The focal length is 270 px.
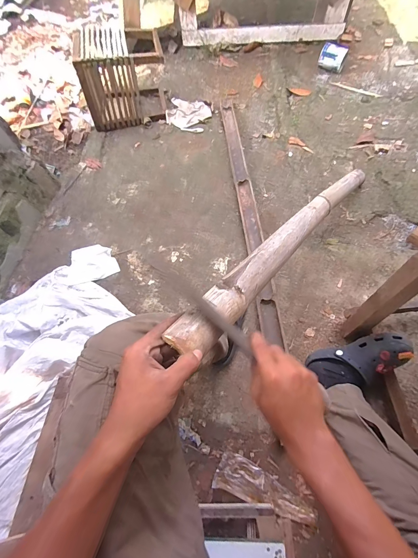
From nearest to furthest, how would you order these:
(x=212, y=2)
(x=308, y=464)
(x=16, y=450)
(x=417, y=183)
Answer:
(x=308, y=464)
(x=16, y=450)
(x=417, y=183)
(x=212, y=2)

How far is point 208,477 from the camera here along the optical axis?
2.178ft

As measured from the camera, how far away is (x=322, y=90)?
1.435m

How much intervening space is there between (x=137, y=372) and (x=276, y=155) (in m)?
1.181

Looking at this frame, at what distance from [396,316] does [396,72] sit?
58.03 inches

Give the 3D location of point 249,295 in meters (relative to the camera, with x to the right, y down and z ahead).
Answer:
(0.062, 0.025, 0.415)

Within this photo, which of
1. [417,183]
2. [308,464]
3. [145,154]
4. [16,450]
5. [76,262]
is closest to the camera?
[308,464]

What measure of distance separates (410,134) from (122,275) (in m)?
1.381

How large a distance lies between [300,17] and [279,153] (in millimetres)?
1358

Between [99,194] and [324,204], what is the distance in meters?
0.898

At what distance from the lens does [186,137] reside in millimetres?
1314

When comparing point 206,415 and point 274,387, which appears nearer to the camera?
point 274,387

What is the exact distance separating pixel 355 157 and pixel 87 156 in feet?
3.942

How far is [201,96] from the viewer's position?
1503 mm

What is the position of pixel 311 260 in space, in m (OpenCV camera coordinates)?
(0.351, -0.065, 0.943)

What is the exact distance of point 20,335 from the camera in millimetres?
773

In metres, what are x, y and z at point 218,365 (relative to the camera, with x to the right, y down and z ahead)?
(0.026, 0.246, 0.779)

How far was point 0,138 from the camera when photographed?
37.14 inches

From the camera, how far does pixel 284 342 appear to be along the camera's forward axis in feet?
2.569

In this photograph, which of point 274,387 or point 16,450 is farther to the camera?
point 16,450

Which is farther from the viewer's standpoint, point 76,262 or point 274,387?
point 76,262

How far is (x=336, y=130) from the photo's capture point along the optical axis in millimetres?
1266

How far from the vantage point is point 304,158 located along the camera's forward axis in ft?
3.877
